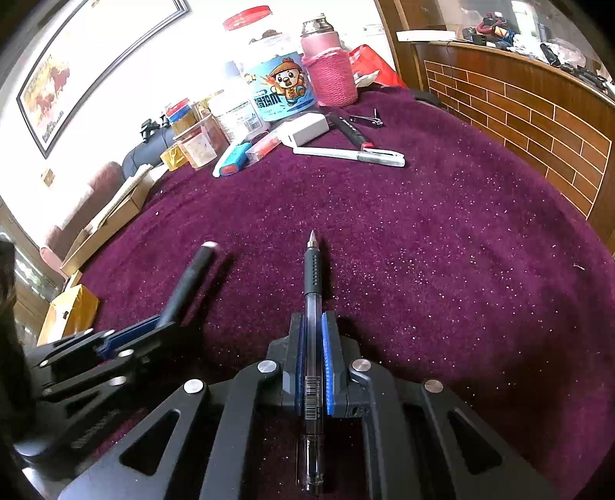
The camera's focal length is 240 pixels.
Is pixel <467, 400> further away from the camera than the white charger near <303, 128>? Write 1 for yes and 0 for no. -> 0
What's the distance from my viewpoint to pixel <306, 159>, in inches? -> approx. 10.2 in
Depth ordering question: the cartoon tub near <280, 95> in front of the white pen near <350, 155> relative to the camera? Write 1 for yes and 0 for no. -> 0
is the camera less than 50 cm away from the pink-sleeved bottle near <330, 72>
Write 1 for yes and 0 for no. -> 1
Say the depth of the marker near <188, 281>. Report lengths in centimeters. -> approx. 15.6 cm
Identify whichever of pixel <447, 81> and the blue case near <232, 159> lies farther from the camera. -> pixel <447, 81>
